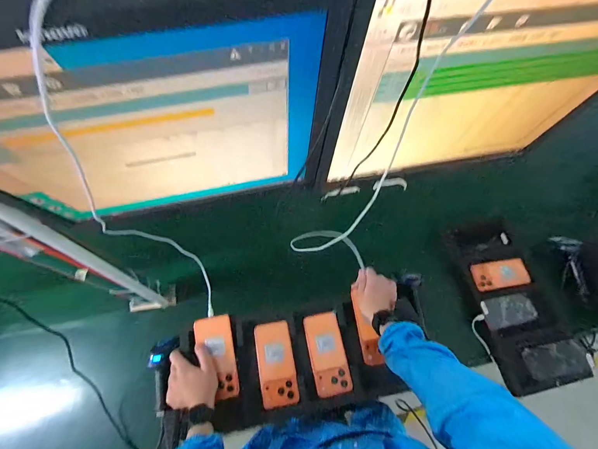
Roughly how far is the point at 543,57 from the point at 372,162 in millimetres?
231

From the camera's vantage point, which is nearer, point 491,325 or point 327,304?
point 327,304

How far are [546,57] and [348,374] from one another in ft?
1.98

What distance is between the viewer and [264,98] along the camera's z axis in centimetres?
27.2

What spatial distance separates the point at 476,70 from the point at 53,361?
43.40 inches

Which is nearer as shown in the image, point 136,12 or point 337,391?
point 136,12

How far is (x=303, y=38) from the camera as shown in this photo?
22.0 centimetres

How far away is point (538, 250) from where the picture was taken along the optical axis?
865mm

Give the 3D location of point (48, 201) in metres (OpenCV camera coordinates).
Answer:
(-0.304, -0.028, 0.357)

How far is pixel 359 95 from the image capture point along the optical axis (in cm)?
30.0

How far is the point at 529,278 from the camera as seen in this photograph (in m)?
0.84

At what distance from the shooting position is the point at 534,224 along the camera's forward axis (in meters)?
0.91

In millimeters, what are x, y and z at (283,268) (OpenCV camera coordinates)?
(-37, 104, 700)

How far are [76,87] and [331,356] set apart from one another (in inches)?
24.21

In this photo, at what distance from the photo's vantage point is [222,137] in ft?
1.04

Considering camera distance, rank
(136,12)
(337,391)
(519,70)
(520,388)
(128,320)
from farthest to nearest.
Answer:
(128,320) > (520,388) > (337,391) > (519,70) > (136,12)

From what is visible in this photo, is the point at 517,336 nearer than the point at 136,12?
No

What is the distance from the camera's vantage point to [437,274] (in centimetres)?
82.1

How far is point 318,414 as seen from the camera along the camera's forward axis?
1.938 ft

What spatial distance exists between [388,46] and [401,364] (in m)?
0.48

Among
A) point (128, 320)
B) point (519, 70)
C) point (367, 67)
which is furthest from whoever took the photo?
point (128, 320)

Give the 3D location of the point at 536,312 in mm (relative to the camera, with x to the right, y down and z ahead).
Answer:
(632, 235, 784)

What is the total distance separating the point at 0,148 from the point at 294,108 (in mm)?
264
